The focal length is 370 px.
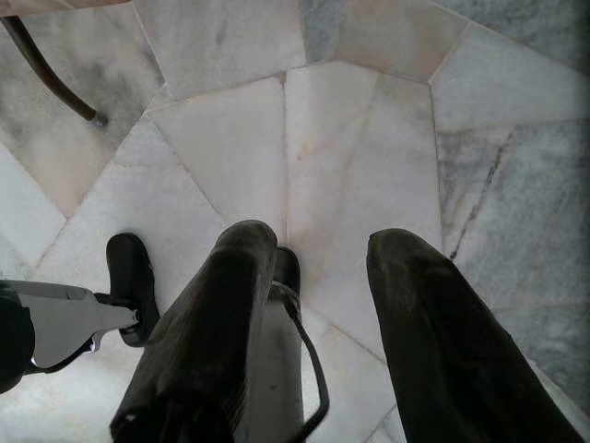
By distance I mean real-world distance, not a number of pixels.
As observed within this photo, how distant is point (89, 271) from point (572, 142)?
0.862 m

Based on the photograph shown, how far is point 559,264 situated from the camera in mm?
624

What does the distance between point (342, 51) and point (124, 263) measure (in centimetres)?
50.6

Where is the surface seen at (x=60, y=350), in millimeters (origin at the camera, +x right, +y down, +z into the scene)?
(-243, 138, 385)

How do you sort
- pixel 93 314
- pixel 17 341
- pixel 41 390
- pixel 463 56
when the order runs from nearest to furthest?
1. pixel 17 341
2. pixel 93 314
3. pixel 463 56
4. pixel 41 390

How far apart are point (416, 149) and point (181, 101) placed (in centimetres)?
40.7

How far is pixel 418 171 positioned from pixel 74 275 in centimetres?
64.2

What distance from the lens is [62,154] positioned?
2.130ft

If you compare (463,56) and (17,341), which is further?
(463,56)

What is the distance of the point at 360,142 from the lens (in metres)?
0.627

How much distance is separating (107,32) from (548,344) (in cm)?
93.0

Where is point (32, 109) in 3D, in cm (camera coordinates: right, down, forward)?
(-45.5, -18.8, 64.4)

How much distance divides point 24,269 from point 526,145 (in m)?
0.913

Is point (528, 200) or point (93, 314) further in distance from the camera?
point (528, 200)

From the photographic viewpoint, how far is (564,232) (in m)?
0.621

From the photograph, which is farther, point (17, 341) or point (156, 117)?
point (156, 117)

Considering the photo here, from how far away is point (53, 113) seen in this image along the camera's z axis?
643 mm

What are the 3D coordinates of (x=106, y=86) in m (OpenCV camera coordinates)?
(-0.323, -0.226, 0.637)

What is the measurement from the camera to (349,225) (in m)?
0.635

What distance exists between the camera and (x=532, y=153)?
615 mm

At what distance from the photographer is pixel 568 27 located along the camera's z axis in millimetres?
597

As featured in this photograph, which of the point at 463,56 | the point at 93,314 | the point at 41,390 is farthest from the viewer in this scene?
the point at 41,390

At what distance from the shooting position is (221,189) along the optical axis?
2.122 feet
